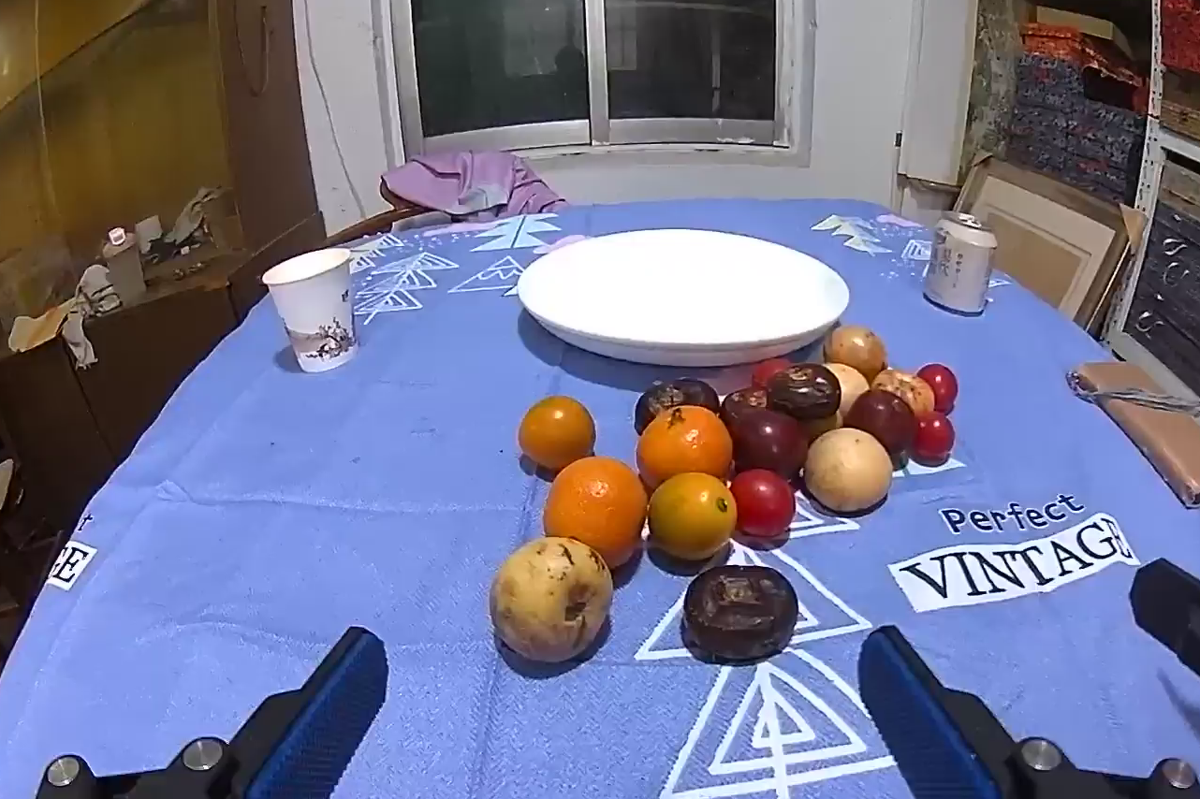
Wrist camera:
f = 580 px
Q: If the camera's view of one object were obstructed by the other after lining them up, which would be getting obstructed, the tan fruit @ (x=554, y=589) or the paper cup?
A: the paper cup
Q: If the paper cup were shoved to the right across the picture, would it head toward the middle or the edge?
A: the middle
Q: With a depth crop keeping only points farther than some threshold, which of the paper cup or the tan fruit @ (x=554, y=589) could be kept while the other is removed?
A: the paper cup
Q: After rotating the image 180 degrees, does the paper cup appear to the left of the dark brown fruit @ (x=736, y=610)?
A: no
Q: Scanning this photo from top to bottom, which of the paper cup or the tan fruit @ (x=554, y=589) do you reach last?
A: the tan fruit
